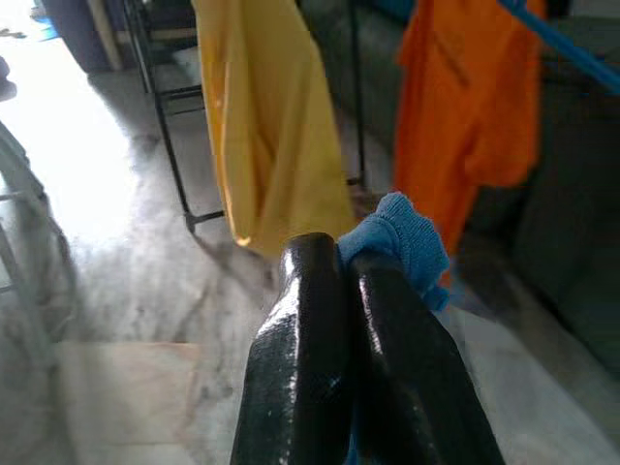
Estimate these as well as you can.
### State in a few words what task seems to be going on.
Handling laundry on a drying rack

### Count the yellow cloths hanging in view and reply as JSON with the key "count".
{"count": 1}

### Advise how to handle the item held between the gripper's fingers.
Keep a steady grip on the soft fabric and move it slowly so it doesn't slip or snag.

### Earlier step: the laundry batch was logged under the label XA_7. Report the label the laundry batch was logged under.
The laundry batch was logged under the label XA_7.

### Give me the range from the camera to the blue cloth at [400, 237]. Use meters.
0.090

